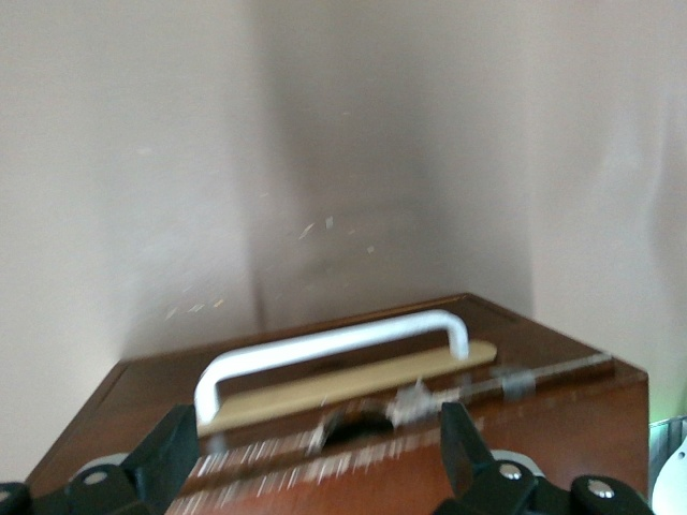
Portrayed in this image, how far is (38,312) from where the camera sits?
13.64 inches

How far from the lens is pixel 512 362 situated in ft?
0.84

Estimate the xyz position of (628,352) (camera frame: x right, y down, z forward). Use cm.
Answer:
(34.3, 11.0, 50.2)

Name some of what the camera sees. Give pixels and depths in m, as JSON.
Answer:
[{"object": "white bar handle", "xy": [333, 349], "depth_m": 0.249}]

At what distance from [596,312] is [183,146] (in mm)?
475

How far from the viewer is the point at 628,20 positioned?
0.43 meters

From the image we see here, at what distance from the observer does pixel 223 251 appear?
0.37 meters

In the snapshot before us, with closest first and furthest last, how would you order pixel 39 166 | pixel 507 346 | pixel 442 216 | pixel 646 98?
pixel 507 346, pixel 39 166, pixel 442 216, pixel 646 98

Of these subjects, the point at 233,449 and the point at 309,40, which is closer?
the point at 233,449

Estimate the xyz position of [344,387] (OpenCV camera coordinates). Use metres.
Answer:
(-0.002, 0.076, 0.250)

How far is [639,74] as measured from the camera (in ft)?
1.47

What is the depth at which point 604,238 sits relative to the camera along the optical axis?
1.535 feet

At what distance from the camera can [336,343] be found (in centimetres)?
24.9

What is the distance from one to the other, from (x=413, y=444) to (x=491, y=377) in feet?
0.22

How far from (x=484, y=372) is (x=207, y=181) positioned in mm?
270

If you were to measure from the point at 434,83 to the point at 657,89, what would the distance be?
0.875 ft

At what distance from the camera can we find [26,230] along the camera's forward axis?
33.5 cm

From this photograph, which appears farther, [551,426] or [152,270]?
[152,270]
